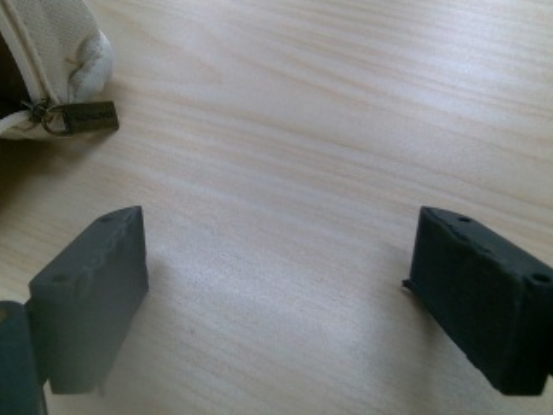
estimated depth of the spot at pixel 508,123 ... 15cm
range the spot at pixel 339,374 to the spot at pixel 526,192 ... 9cm
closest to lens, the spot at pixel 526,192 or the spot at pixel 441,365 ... the spot at pixel 441,365
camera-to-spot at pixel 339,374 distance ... 11cm
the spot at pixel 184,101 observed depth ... 15cm
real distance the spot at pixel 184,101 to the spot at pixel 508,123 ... 13cm
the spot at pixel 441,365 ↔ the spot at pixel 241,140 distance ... 10cm
